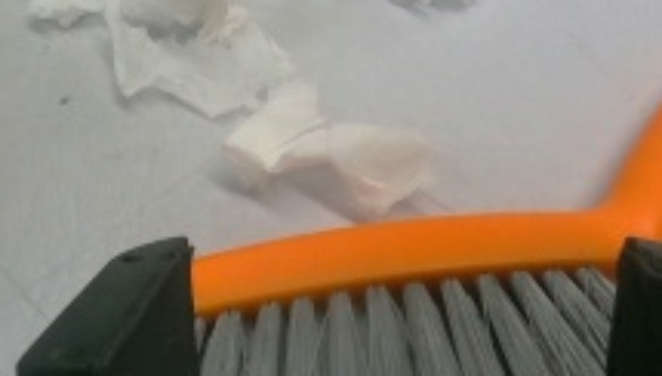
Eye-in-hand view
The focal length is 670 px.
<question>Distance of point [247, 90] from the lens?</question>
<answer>~203 mm.</answer>
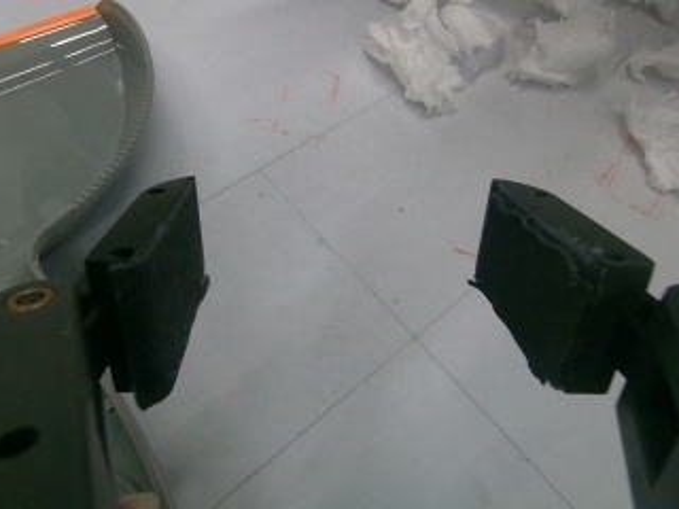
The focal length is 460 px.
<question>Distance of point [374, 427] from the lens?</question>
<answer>~146 mm.</answer>
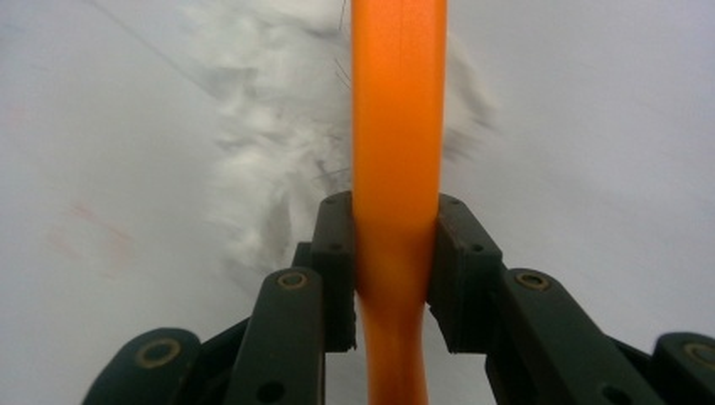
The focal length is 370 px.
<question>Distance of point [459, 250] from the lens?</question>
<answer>~76 mm.</answer>
